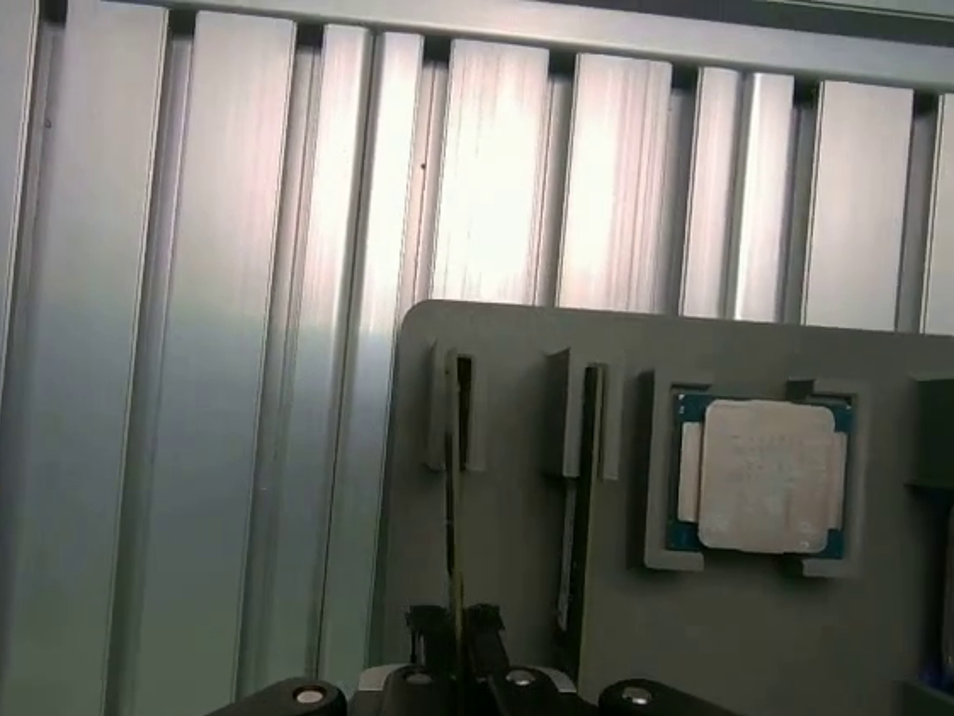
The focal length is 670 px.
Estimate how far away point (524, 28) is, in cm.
20.9
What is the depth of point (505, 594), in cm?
20.0
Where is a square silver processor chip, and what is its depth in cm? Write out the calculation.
Pixel: (762, 460)
Endpoints: (681, 472), (844, 480)
Apparent size = sqrt((844 - 681)^2 + (480 - 472)^2) = 163 px
Physical size: about 4.8 cm
Depth = focal length * physical size / apparent size = 670 * 4.8 / 163 = 19.7 cm
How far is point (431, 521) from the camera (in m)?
0.201
